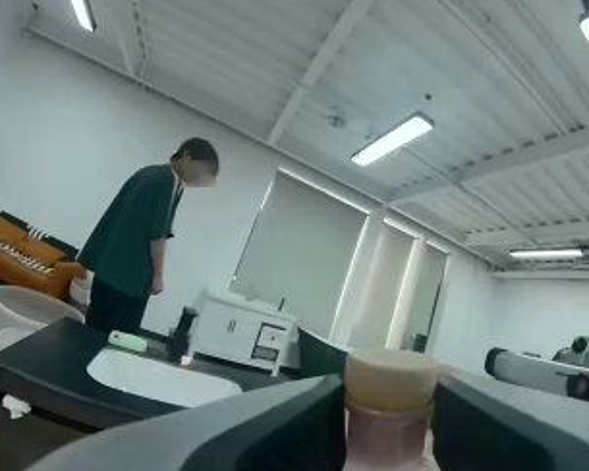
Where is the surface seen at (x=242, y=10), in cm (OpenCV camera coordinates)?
(-50.8, -172.9, 203.4)

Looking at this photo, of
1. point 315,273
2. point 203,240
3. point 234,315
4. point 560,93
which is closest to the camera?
point 560,93

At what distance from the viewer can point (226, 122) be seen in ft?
11.784

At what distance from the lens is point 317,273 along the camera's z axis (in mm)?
4078

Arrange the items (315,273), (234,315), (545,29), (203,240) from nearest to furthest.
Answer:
(545,29) → (234,315) → (203,240) → (315,273)

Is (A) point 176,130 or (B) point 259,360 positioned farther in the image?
(A) point 176,130

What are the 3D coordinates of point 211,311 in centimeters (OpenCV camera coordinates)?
(-88.1, 78.2, 310.5)

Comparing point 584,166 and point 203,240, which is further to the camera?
point 203,240

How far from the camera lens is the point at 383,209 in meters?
4.307

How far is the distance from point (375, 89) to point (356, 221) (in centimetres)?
228.1

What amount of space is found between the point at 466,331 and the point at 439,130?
147.43 inches

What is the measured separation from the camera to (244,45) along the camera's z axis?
242.1cm

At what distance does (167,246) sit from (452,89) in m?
3.363

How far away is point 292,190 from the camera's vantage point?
403.9 cm

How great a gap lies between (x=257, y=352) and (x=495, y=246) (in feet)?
13.219

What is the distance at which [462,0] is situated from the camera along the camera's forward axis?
120.6 cm

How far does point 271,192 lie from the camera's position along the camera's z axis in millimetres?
3954

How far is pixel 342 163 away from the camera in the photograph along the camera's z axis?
12.657ft

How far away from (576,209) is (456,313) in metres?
2.688

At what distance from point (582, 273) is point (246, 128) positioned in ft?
17.371

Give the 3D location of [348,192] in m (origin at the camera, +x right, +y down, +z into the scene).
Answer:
(0.777, -0.647, 4.246)

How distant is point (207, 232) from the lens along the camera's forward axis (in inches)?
143.42

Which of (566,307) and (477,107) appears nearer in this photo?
(477,107)
